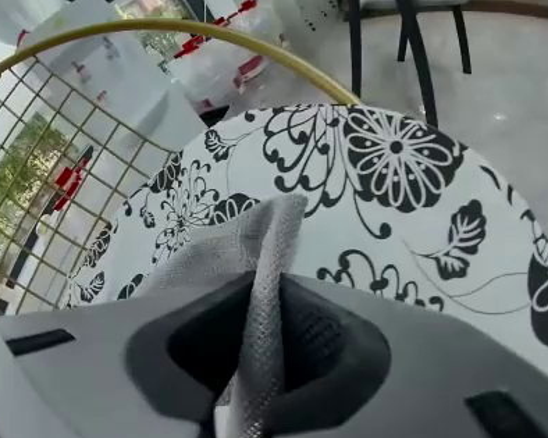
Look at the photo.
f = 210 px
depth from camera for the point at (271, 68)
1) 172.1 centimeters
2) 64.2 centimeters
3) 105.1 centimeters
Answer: 3)
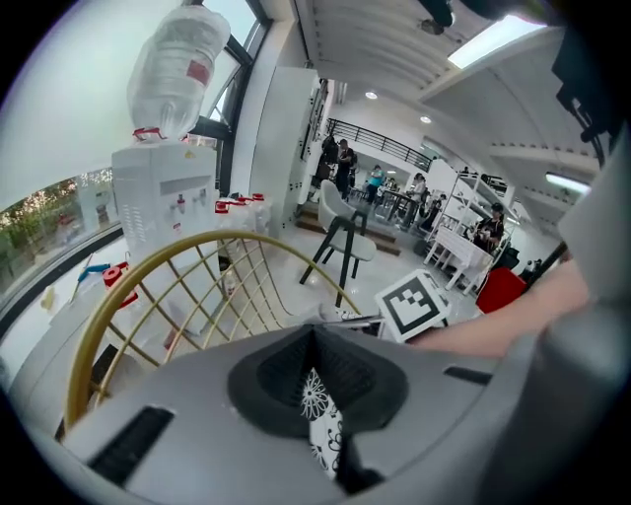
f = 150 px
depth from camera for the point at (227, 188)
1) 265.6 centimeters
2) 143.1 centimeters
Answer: 2)
